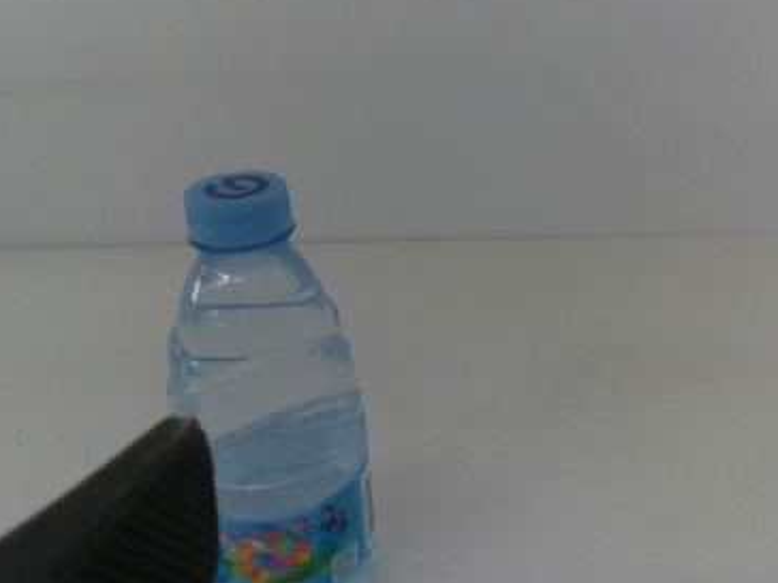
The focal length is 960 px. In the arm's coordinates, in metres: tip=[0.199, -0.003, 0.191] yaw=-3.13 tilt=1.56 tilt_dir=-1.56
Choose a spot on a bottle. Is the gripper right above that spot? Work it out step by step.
Bottle: pixel (259, 361)
Where the gripper would land: below the image
Error right in the image ≈ -0.073 m
Error up in the image ≈ 0.173 m
Image right, in the arm's axes = (cos(yaw), sin(yaw)) = (cos(-3.13), sin(-3.13)) = (-1.000, -0.012)
Image up, in the arm's axes = (-sin(yaw), cos(yaw)) = (0.012, -1.000)
Move = error right × image right + error up × image up = -0.073 × (-1.000, -0.012) + 0.173 × (0.012, -1.000) = (0.075, -0.172) m
Target = tip + move = (0.199, -0.003) + (0.075, -0.172) = (0.274, -0.175) m
Distance to move = √(0.075² + (-0.172)²) = 0.188 m
Lined up (within 0.02 m)? 0.188 ≥ 0.02, so no
